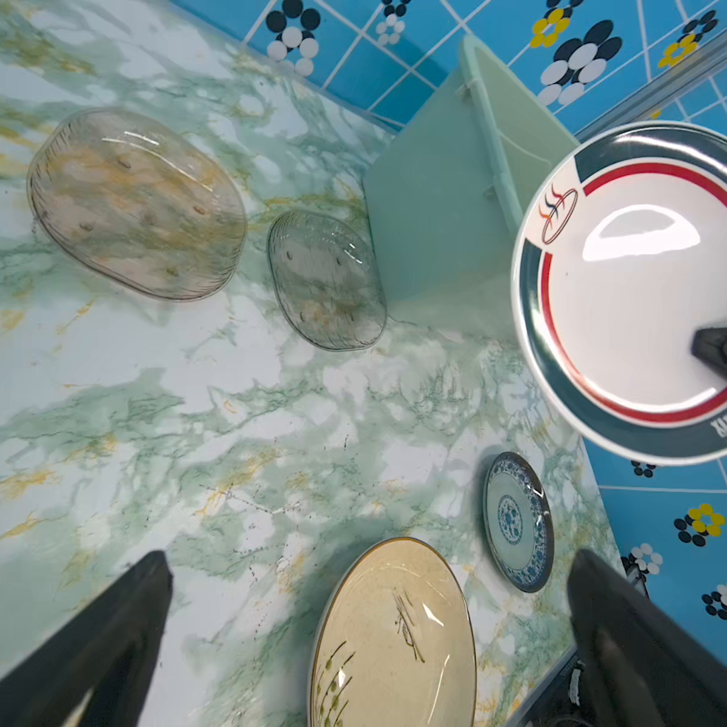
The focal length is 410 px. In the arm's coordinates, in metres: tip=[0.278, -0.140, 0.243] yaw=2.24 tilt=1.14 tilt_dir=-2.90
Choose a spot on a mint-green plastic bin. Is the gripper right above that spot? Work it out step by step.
Mint-green plastic bin: at (453, 183)
Where the gripper would land: (111, 579)
Error right in the picture ≈ 0.190 m
Error up in the picture ≈ 0.327 m
Picture right, in the arm's axes = (cos(yaw), sin(yaw)) = (cos(2.24), sin(2.24)) = (-0.620, 0.784)
Picture up, in the arm's axes = (-sin(yaw), cos(yaw)) = (-0.784, -0.620)
Move = error right * picture right + error up * picture up = 0.190 * (-0.620, 0.784) + 0.327 * (-0.784, -0.620) = (-0.374, -0.054) m
Goal = tip + move = (0.278, -0.140) + (-0.374, -0.054) = (-0.096, -0.194) m
Length of the move = sqrt((-0.374)^2 + (-0.054)^2) = 0.378 m
Lined up (within 0.02 m)? 0.378 >= 0.02, so no
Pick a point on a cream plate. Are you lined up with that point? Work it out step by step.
Cream plate: at (392, 670)
Where the gripper would land: (111, 579)
Error right in the picture ≈ 0.232 m
Error up in the picture ≈ -0.064 m
Picture right, in the arm's axes = (cos(yaw), sin(yaw)) = (cos(2.24), sin(2.24)) = (-0.620, 0.784)
Picture up, in the arm's axes = (-sin(yaw), cos(yaw)) = (-0.784, -0.620)
Move = error right * picture right + error up * picture up = 0.232 * (-0.620, 0.784) + (-0.064) * (-0.784, -0.620) = (-0.094, 0.222) m
Goal = tip + move = (0.278, -0.140) + (-0.094, 0.222) = (0.184, 0.082) m
Length of the move = sqrt((-0.094)^2 + 0.222^2) = 0.241 m
Lined up (within 0.02 m)? 0.241 >= 0.02, so no
